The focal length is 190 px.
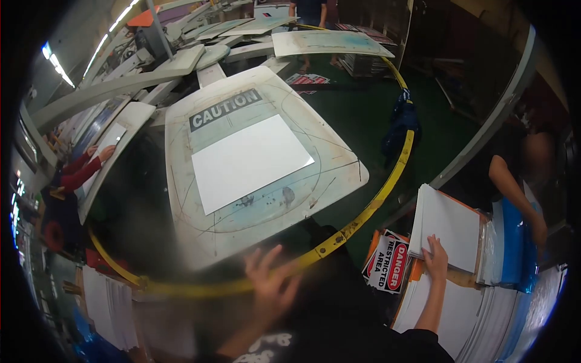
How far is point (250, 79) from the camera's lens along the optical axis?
80.2 cm

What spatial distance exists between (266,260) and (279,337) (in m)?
0.144

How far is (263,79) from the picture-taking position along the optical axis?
786mm

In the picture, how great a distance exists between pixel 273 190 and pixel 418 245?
0.479m

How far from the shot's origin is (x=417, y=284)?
0.405 m

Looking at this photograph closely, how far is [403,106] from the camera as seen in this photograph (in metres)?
0.926

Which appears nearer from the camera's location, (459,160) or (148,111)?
(459,160)

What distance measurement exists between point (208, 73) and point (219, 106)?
465 millimetres

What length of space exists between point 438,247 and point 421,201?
0.620 ft

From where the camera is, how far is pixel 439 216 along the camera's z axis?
1.649 feet

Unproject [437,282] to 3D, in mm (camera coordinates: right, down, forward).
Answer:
(375, 256, 327)

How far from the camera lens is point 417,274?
0.428 meters

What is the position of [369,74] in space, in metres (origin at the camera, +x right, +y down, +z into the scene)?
(0.963, -1.405, 1.926)

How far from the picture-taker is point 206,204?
0.494 metres

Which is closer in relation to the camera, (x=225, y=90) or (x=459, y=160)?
(x=459, y=160)

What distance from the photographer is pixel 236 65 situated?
1.544 metres

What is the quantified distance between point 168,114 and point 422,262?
4.130 ft

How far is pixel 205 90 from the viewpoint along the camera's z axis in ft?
2.640

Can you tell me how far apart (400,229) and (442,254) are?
4.271 feet

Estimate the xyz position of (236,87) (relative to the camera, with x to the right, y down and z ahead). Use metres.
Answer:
(-0.282, -0.474, 0.781)
